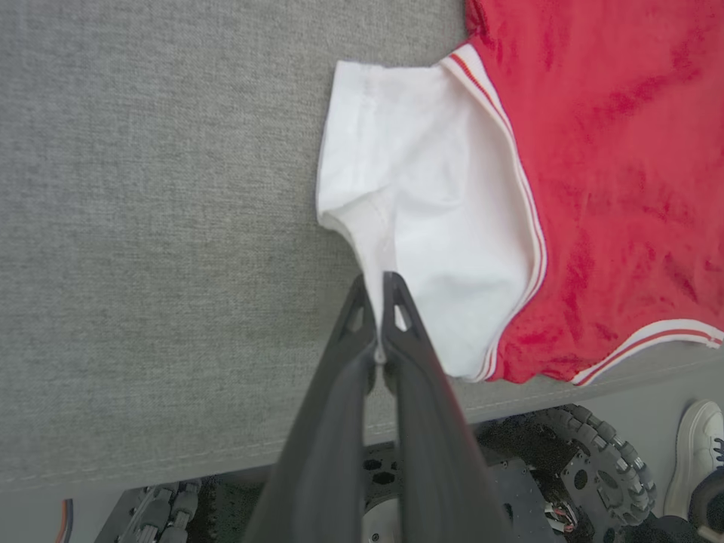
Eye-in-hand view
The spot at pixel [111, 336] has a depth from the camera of 12.6 centimeters.
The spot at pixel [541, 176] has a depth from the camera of 18.2 centimeters.
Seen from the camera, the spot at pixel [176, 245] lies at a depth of 13.0 centimeters.
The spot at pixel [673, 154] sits 21.7 centimeters from the camera.
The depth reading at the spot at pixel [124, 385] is 13.0 centimeters.
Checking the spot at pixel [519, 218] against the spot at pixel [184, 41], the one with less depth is the spot at pixel [184, 41].
